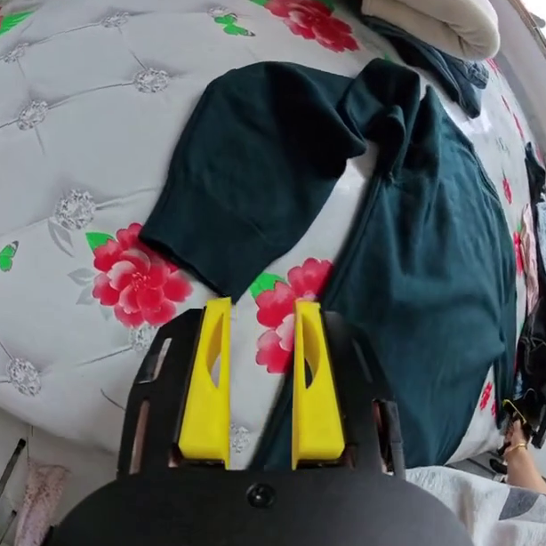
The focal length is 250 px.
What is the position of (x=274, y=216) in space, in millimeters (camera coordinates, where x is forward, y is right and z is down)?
(227, 1, -52)

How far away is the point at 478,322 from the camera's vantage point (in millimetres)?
367

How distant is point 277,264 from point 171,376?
165 millimetres

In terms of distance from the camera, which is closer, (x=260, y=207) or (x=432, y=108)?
(x=260, y=207)

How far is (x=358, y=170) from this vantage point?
0.884 ft

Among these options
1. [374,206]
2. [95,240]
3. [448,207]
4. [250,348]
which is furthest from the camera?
[448,207]

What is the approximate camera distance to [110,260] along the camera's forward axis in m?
0.175

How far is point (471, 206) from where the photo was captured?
14.53 inches

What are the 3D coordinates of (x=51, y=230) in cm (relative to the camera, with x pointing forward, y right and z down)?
(15.4, -17.9, -4.0)

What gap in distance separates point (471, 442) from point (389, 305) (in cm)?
64.0

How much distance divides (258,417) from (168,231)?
0.615ft

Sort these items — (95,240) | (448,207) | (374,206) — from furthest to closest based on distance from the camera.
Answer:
1. (448,207)
2. (374,206)
3. (95,240)

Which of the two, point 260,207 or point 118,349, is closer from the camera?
point 118,349

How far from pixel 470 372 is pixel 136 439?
54.0 cm

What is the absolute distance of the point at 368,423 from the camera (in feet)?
0.209

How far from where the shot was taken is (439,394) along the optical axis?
1.049ft

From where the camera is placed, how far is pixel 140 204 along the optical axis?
18.5 cm

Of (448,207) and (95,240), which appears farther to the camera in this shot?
(448,207)

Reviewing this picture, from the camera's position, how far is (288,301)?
233mm

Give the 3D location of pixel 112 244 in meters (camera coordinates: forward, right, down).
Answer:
(0.176, -0.128, -0.026)

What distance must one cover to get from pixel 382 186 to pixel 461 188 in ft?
0.741

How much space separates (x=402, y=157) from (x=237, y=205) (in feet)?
0.709

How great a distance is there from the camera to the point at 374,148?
0.282m
